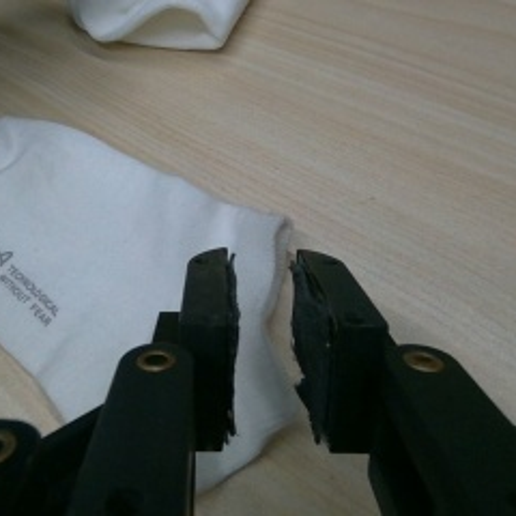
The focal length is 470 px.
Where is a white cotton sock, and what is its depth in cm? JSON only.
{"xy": [59, 233], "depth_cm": 16.9}
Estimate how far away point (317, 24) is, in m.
0.197
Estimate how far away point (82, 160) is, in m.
0.184
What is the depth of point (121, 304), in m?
0.150
